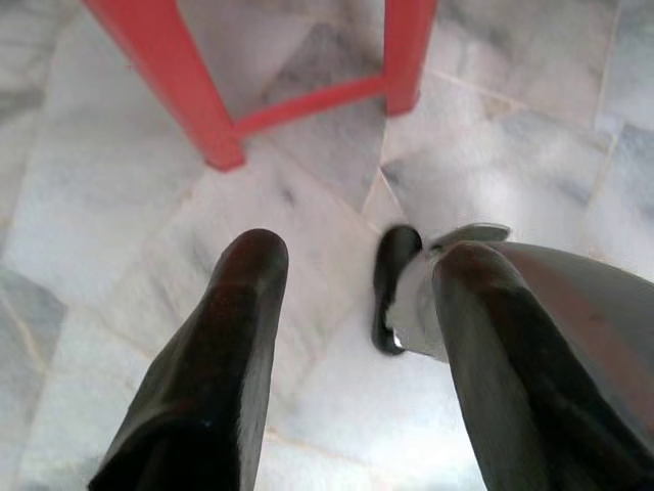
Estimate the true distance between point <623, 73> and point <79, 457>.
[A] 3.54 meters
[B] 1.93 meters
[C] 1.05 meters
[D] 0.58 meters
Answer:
C
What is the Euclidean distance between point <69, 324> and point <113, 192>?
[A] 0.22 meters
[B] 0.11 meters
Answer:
A
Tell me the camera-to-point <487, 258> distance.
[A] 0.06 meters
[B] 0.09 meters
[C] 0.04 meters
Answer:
B
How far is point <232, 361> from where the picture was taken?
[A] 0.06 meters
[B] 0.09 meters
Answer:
A
